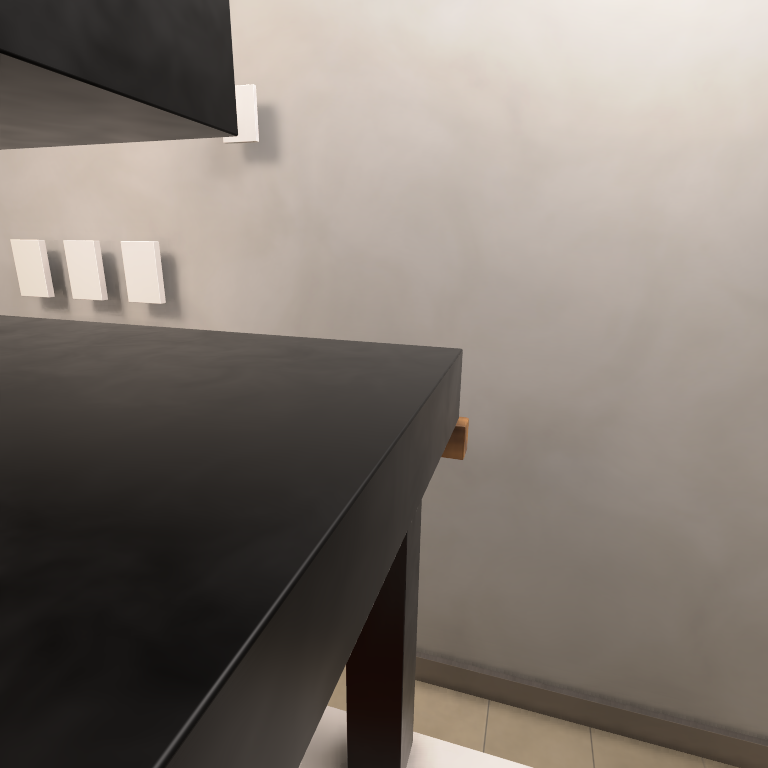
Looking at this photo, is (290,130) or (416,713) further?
(416,713)

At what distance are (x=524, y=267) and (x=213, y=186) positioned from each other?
2.942ft

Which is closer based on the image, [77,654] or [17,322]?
[77,654]

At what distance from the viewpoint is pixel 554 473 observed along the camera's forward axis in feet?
4.311

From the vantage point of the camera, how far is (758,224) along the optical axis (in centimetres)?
103.7

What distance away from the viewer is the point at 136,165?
1438 mm

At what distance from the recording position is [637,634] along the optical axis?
1368 mm

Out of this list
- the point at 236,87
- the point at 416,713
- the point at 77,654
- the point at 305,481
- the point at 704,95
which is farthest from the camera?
the point at 416,713

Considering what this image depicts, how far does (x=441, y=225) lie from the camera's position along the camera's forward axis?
4.030 feet

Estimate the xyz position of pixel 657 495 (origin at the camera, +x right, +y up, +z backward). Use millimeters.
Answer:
(704, -287, -1250)

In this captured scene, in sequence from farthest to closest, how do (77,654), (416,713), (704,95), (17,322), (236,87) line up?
(416,713), (236,87), (704,95), (17,322), (77,654)

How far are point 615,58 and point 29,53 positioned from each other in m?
1.150

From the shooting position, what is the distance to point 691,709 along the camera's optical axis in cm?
138.0

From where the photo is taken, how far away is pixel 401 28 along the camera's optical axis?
44.75 inches

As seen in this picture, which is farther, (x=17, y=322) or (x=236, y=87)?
(x=236, y=87)

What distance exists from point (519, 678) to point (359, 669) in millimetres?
1209

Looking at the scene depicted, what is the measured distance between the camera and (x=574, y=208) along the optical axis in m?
1.131

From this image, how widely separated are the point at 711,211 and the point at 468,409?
2.337 ft

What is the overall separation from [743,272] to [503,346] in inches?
21.21

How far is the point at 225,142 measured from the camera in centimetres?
127.0

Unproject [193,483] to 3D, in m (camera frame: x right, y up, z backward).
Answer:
(-0.088, -0.046, -0.224)

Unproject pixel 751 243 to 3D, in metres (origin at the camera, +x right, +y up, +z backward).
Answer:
(0.794, 0.304, -1.049)

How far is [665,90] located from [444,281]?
0.609 m
